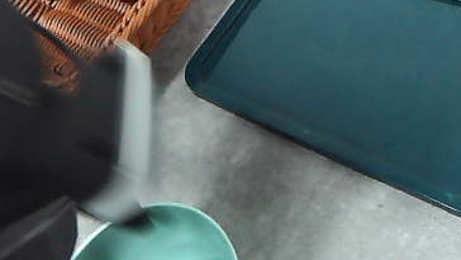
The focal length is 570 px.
Q1. how far sideways is the dark green tray at (388, 80) from the tool tip
I need it in cm. Round it. Just the number. Count right as positive.
A1. +8

Q2. how far forward along the tool axis is the dark green tray at (388, 80) relative to the finger tips
I need it in cm. Round it. Just the number.
A2. 28

